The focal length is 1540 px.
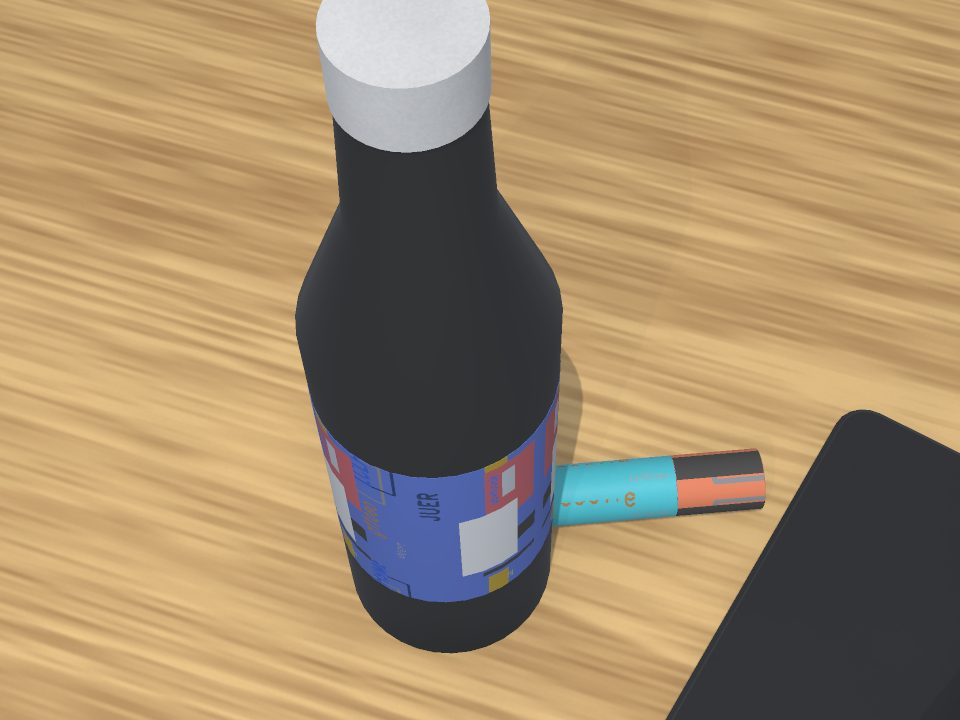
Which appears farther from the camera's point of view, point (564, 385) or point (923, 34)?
point (923, 34)

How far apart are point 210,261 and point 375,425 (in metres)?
0.206

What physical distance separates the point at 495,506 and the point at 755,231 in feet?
0.634

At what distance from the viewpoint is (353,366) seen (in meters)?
0.323

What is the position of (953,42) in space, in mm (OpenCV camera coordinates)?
(173, -116, 563)

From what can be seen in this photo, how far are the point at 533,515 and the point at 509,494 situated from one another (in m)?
0.026

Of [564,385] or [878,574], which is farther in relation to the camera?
[564,385]

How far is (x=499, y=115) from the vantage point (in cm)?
54.9

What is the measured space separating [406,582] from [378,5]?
18.4 centimetres

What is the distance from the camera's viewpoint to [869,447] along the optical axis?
18.49 inches

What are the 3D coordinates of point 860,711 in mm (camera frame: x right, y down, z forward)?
(106, 98, 428)

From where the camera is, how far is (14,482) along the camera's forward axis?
1.570ft

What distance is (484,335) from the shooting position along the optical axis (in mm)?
317

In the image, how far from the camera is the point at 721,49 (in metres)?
0.563

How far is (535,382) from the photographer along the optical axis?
0.334 metres

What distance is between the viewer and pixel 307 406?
490mm

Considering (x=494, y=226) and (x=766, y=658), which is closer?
(x=494, y=226)

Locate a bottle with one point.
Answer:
[430, 333]
